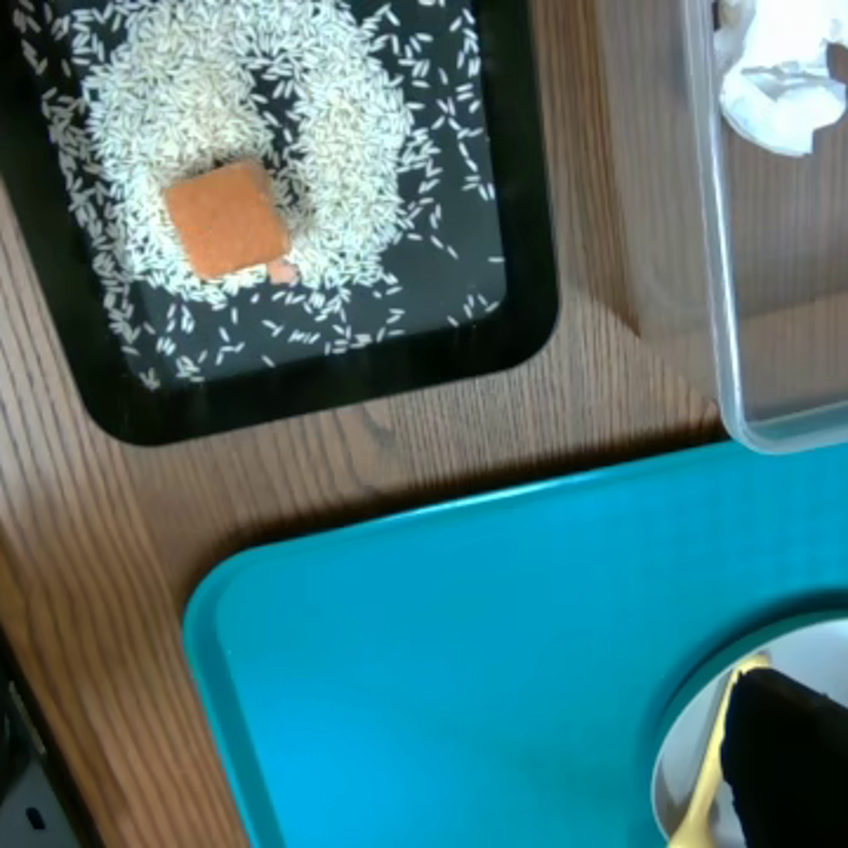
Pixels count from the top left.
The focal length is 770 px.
1. Given a maximum jaw aperture of 55 mm, is the orange cube @ [234, 236] narrow enough to be grasped between the jaws?
Yes
2. Which is it in the photo: is the black tray @ [177, 413] up or down from the orange cube @ [234, 236]?
down
3. Which horizontal direction must the orange cube @ [234, 236] itself travel to be centred in the picture?
right
4. left or right: which way does the black tray @ [177, 413] go to reach the teal tray @ [448, 648]?
right
5. To get the teal tray @ [448, 648] onto the black tray @ [177, 413], is the required image direction down or up?
up
